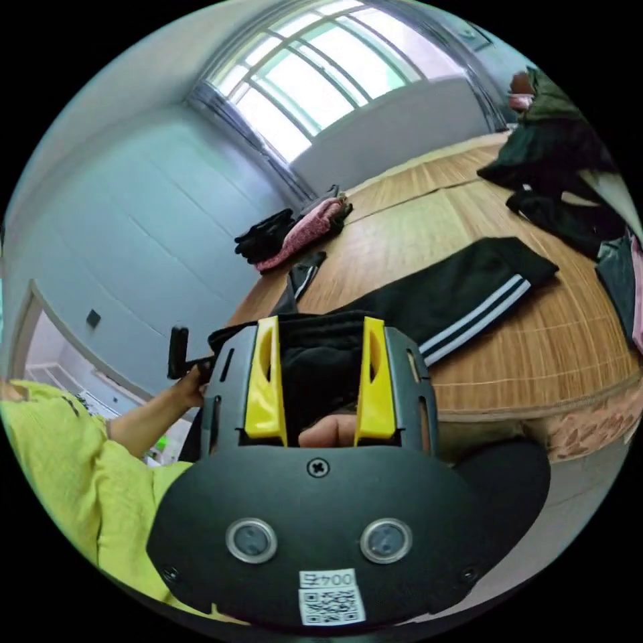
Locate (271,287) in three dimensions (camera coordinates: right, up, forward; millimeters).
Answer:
(-255, 205, 908)

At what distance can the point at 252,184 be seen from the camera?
1794mm

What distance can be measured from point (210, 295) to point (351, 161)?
2.057m

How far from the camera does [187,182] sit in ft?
3.959

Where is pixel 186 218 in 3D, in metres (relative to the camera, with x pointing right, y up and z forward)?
(-1.210, 0.976, 1.241)

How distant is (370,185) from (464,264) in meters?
1.225

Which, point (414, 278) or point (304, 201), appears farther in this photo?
point (304, 201)

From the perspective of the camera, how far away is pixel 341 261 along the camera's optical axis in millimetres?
614

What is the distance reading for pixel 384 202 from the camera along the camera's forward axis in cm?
72.7

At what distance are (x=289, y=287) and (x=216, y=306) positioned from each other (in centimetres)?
106.9

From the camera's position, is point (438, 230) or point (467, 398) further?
point (438, 230)

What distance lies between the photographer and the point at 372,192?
0.948 m

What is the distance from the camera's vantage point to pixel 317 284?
0.615 metres

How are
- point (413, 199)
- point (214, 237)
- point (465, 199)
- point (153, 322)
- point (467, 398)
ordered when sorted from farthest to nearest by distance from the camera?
1. point (214, 237)
2. point (153, 322)
3. point (413, 199)
4. point (465, 199)
5. point (467, 398)

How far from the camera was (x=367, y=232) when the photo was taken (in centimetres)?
63.5

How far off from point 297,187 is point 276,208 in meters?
0.417

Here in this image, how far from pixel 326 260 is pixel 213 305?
1182mm

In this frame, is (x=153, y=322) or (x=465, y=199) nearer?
(x=465, y=199)

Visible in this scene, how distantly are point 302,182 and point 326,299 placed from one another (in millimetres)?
2345

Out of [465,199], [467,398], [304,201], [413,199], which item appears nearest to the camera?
[467,398]

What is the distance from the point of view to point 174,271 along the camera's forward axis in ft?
3.868

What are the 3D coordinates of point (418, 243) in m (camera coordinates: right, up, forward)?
(0.249, 0.217, 0.419)

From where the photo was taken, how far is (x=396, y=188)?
30.20 inches
